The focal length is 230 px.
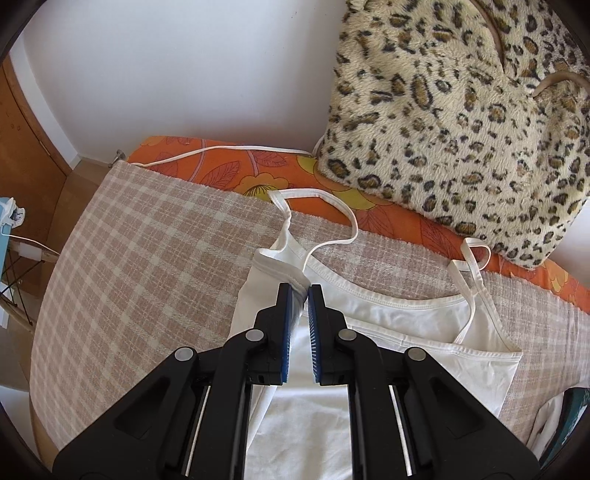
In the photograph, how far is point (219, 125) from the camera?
0.38 metres

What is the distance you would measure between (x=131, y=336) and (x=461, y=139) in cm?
38.1

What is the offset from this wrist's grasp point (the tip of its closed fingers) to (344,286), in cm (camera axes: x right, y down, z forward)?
(4.1, 1.1, 6.6)

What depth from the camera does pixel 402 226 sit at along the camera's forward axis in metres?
0.23

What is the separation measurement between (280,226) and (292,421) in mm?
182

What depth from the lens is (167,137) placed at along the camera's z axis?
1.102ft

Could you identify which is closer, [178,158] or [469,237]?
[469,237]

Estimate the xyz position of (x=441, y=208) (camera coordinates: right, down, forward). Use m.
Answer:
(0.154, -0.026, 0.209)

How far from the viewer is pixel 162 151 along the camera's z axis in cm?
31.0

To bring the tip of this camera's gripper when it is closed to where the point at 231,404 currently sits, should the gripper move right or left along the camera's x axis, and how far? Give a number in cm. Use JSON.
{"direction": "left", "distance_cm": 1.9}

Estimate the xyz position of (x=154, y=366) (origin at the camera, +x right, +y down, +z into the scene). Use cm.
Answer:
(-13.5, 12.6, 15.7)

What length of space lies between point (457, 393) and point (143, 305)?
0.25m

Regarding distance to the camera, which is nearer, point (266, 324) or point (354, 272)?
point (266, 324)

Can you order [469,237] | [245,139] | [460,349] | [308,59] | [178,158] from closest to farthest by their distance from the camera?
[460,349], [469,237], [308,59], [178,158], [245,139]

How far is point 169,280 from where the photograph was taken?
0.20m

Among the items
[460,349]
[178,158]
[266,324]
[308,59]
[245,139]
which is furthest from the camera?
[245,139]

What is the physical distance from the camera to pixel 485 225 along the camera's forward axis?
193 millimetres

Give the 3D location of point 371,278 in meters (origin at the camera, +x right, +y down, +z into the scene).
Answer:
(0.069, 0.042, 0.201)

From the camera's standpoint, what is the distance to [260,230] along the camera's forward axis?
228 mm

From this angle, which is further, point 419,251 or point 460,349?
point 419,251

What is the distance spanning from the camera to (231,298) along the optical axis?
194 millimetres

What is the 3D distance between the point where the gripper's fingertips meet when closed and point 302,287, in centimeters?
0.8

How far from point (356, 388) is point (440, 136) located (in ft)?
0.71

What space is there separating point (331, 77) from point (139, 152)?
1.116 feet

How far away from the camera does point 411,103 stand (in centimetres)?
16.7

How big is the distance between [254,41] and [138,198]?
0.873ft

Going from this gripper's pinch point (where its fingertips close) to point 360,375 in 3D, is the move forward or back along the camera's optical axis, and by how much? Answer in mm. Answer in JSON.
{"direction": "back", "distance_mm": 71}
